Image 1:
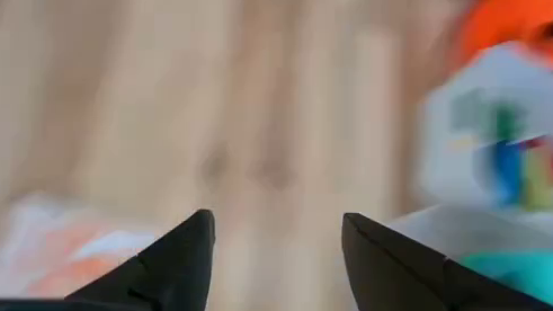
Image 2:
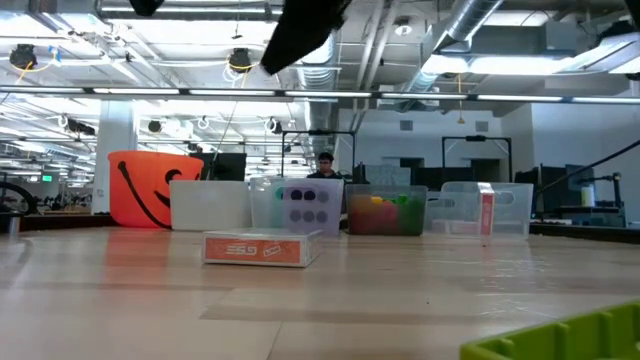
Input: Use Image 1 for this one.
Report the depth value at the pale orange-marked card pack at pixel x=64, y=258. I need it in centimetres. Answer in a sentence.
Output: The pale orange-marked card pack at pixel x=64, y=258 is at a depth of 22.5cm.
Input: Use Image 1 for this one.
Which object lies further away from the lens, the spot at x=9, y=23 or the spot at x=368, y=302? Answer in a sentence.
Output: Comparing the spot at x=368, y=302 and the spot at x=9, y=23, the more distant object is the spot at x=9, y=23.
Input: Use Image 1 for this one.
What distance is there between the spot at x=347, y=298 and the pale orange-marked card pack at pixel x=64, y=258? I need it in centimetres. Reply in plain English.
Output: Straight-line distance, the spot at x=347, y=298 to the pale orange-marked card pack at pixel x=64, y=258: 21.8cm.
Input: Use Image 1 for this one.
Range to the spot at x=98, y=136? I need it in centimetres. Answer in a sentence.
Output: The range from the camera to the spot at x=98, y=136 is 26.9cm.
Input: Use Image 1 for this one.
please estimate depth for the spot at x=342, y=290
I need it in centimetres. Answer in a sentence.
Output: The spot at x=342, y=290 has a depth from the camera of 30.7cm.
